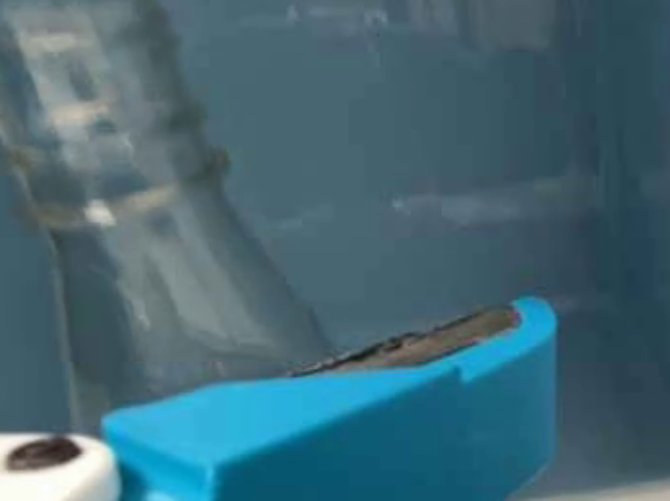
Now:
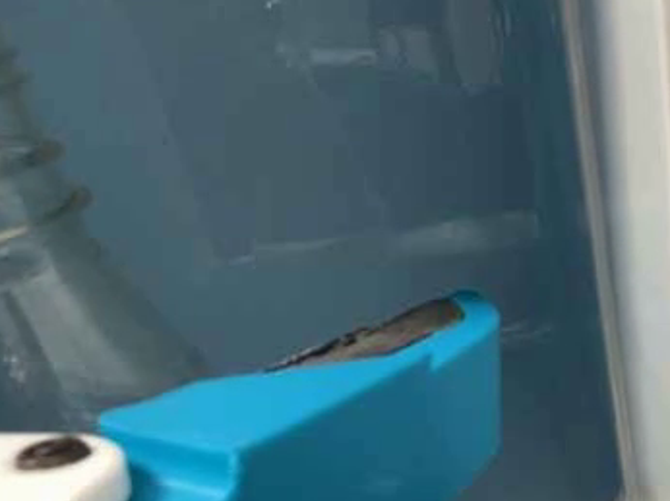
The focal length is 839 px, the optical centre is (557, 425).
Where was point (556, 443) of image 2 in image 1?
[636, 411]
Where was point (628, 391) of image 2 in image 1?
out of view
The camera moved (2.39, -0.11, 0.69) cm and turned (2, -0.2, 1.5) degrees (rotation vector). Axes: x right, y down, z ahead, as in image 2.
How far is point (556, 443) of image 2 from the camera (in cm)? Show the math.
In image 1: (636, 411)
Lens distortion: small
Without the rotation = (636, 411) rotated by (-2, 0.2, -1.5) degrees = (639, 438)
Parallax in x = 639 - 556 = 83 px
Pixels from centre = 639 - 557 = 82 px
Depth = (focal length · move right - pixels from centre · move ahead) / parallax = (839 · 2.39 - 82 · 0.69) / 83 = (2005.21 - 56.58) / 83 = 1948.63 / 83 = 23.5 cm
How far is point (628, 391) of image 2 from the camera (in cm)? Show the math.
In image 1: out of view, so can't triangulate
Depth ≈ 20.3 cm
